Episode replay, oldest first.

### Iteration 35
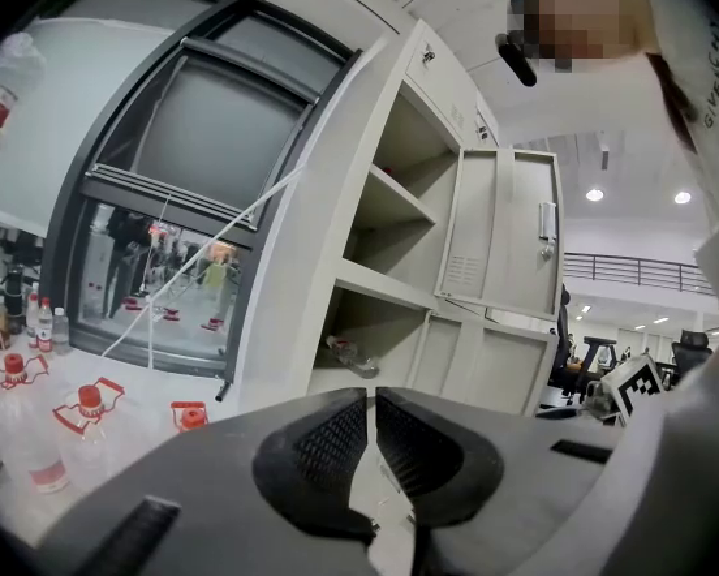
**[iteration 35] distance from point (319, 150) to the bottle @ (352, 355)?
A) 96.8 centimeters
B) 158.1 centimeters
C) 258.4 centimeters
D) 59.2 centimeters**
D

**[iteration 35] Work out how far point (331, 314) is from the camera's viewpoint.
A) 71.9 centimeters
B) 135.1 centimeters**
A


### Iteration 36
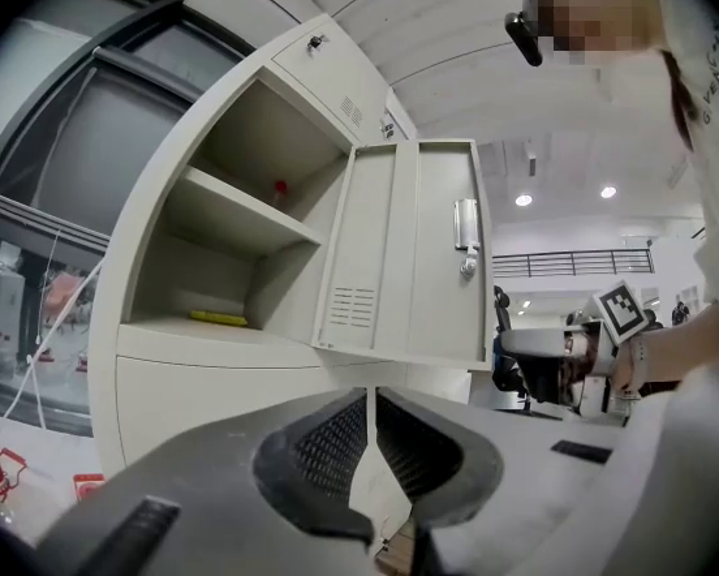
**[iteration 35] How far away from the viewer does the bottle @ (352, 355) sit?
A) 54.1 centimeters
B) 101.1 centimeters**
A

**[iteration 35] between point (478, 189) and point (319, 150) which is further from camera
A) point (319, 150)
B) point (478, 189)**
A

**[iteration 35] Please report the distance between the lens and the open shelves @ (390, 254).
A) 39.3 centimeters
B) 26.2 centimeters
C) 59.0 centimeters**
C

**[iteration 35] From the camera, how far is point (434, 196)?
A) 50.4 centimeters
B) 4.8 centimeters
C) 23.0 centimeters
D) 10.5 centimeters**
A

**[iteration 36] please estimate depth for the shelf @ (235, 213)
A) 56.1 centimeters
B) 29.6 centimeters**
B

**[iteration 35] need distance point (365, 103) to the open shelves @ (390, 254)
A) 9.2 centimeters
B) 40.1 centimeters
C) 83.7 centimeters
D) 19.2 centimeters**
B

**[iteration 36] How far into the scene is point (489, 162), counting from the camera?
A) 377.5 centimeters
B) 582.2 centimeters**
A

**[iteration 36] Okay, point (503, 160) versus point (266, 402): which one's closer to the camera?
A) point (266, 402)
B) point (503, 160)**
A

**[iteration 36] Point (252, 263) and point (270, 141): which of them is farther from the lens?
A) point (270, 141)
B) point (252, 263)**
B

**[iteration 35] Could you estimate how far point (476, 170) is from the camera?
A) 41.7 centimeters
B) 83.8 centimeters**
A

